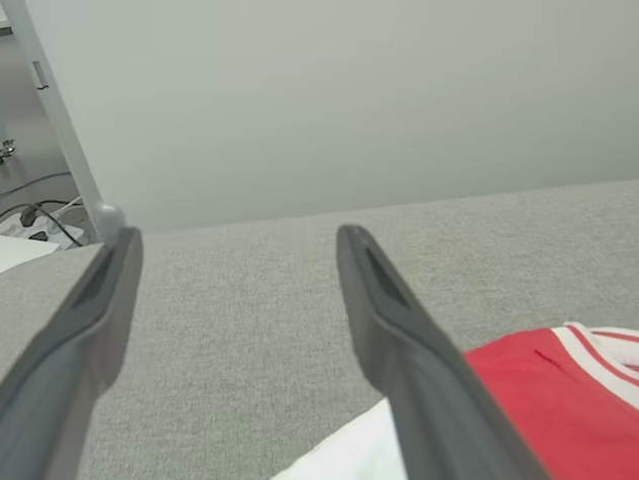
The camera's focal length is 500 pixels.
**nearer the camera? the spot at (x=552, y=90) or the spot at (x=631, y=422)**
spot at (x=631, y=422)

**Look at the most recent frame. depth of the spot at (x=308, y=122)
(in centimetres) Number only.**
58.6

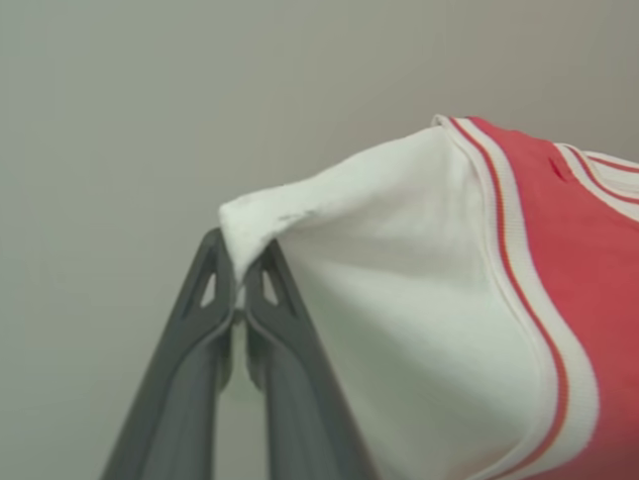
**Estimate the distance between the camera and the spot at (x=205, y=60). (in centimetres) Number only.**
28.9

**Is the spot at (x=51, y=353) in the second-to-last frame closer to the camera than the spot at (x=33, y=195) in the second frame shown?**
yes

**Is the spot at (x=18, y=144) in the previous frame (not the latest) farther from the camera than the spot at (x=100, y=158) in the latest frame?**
yes

